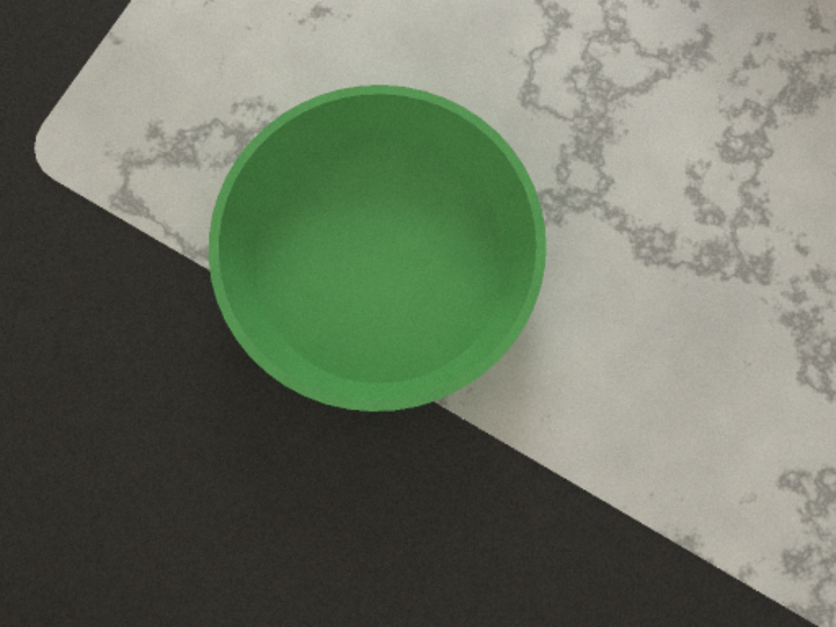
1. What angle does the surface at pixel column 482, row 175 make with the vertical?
26°
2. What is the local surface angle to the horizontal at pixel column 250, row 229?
64°
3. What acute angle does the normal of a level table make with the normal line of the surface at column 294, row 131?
75°
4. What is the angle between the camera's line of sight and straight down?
11°
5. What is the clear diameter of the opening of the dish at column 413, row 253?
11.2 cm
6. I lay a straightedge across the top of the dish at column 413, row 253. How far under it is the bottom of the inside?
2.3 cm
